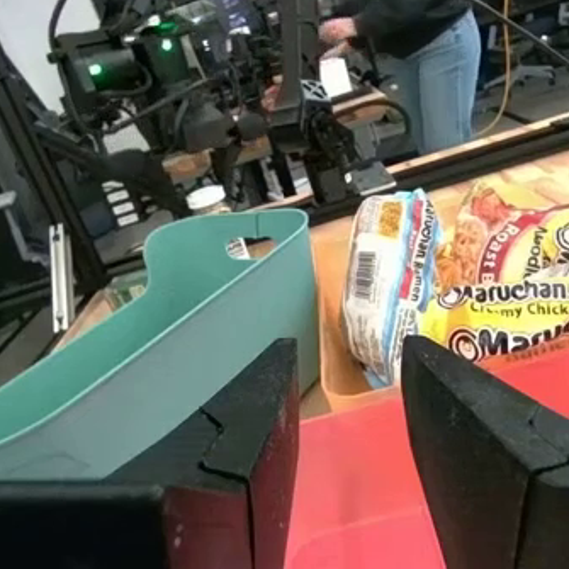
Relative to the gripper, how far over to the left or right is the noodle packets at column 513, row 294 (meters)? Right by 0.091 m.
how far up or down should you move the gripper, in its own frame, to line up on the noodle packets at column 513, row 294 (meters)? Down by 0.049 m.
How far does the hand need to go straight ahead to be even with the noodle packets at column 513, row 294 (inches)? 6.3 in.
